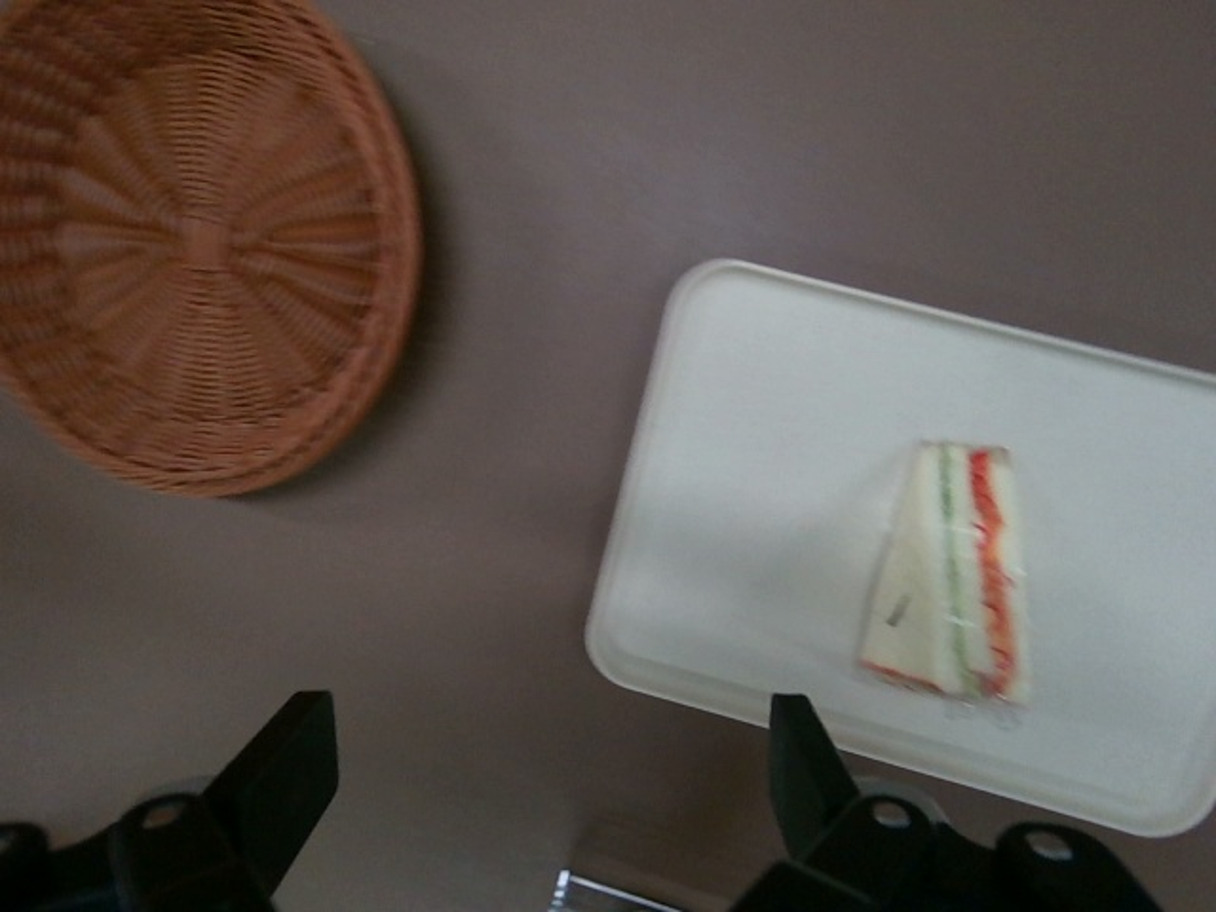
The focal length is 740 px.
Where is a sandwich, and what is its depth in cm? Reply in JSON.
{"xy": [950, 572], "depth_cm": 42.2}
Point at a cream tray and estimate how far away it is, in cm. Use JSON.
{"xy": [760, 477], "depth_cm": 43.6}
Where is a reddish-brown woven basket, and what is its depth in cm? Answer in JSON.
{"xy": [192, 249], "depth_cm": 44.9}
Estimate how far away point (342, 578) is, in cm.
48.4
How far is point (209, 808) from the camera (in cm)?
11.0
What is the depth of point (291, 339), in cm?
44.9
